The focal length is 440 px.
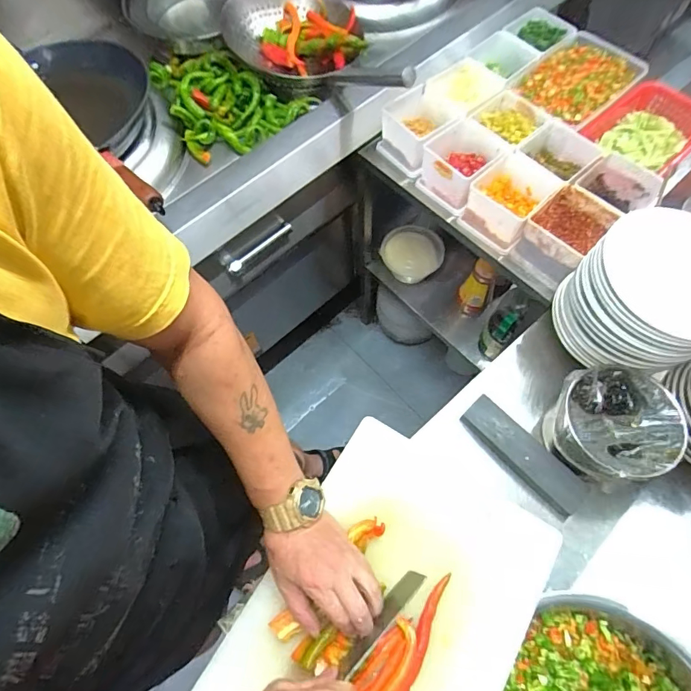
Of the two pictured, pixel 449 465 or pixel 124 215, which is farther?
pixel 449 465

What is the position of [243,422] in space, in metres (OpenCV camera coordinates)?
(-0.105, 0.080, 0.453)

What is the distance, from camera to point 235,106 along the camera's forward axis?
2.953 ft

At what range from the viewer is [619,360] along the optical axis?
0.629m

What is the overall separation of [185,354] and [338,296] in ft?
3.418

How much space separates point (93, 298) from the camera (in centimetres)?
29.9

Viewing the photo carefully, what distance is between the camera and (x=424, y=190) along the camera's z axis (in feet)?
2.803

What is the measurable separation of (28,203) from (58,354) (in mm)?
80

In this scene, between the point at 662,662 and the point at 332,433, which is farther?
the point at 332,433

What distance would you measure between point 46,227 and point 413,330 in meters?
1.211

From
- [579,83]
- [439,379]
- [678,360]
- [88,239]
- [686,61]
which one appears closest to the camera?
[88,239]

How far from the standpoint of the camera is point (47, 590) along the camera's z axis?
26.7 centimetres

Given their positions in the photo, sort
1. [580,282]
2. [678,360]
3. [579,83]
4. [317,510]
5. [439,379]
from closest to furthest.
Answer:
[317,510], [678,360], [580,282], [579,83], [439,379]

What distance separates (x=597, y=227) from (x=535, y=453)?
15.05 inches

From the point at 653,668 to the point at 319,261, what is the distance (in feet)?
3.685

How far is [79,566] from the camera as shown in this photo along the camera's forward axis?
0.289 meters

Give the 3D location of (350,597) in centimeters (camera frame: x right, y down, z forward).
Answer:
(0.5, 25.9, 44.8)

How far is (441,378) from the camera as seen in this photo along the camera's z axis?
1.527m

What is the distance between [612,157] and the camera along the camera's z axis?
745 millimetres

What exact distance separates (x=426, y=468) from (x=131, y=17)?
1.198 meters

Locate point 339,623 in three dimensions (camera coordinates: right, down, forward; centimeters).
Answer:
(-0.6, 28.6, 45.1)

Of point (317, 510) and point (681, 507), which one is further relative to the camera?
point (681, 507)

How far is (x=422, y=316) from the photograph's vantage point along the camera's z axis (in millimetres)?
1233
